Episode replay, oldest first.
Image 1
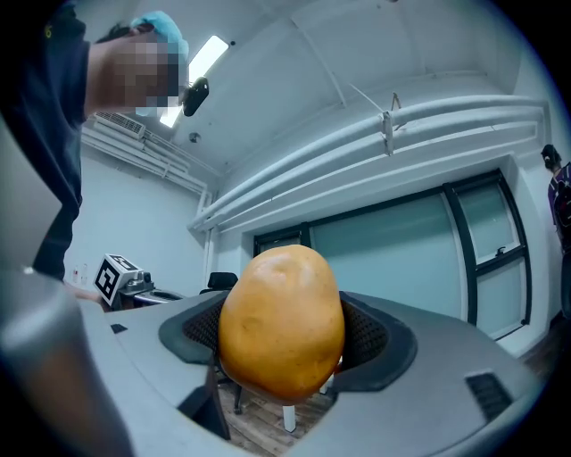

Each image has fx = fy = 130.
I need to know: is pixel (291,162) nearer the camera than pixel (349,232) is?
yep
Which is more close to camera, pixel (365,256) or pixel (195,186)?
pixel (365,256)
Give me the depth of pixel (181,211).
2.31 metres
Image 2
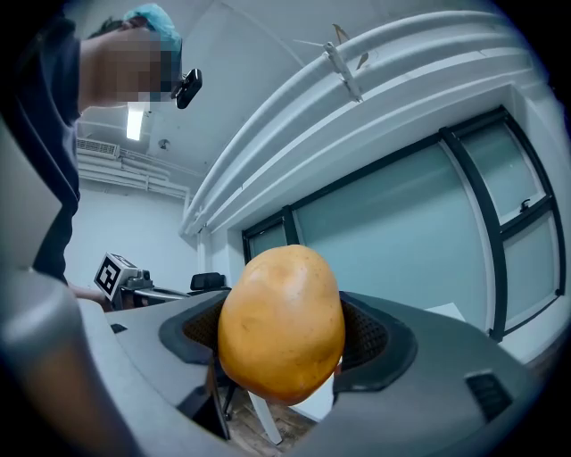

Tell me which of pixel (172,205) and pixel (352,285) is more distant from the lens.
pixel (172,205)
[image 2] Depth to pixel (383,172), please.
1.02 metres
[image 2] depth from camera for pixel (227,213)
2.01 metres
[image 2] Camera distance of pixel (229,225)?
2.00 metres
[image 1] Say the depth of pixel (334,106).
1.54 metres
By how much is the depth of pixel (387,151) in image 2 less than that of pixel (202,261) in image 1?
1.58 metres
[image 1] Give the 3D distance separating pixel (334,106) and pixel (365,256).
2.13 metres
